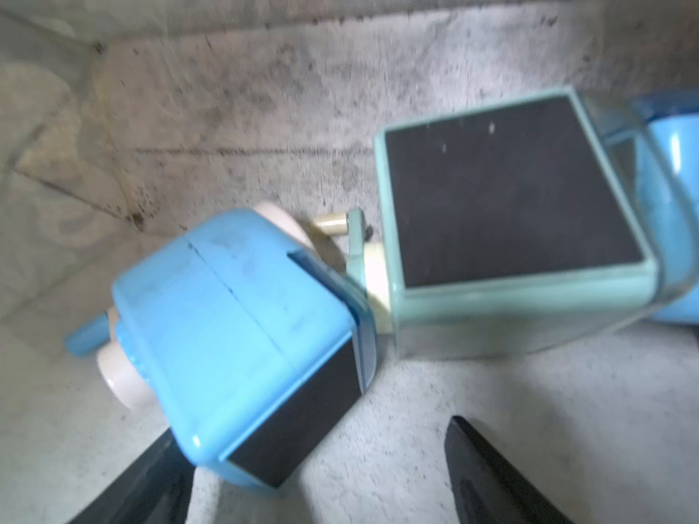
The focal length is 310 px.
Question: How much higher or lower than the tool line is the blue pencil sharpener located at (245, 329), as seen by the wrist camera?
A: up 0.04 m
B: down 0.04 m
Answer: A: up 0.04 m

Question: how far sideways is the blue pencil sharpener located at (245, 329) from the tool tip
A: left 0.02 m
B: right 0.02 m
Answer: A: left 0.02 m

